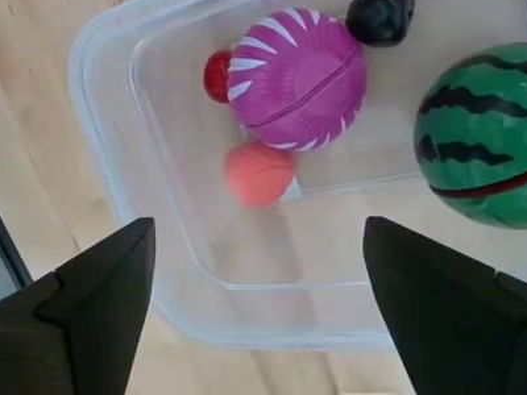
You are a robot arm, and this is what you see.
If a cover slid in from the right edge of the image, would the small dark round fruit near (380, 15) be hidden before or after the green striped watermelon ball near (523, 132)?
After.

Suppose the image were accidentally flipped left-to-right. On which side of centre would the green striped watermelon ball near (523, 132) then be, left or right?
Left.

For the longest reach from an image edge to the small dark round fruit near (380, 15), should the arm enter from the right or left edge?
Left.

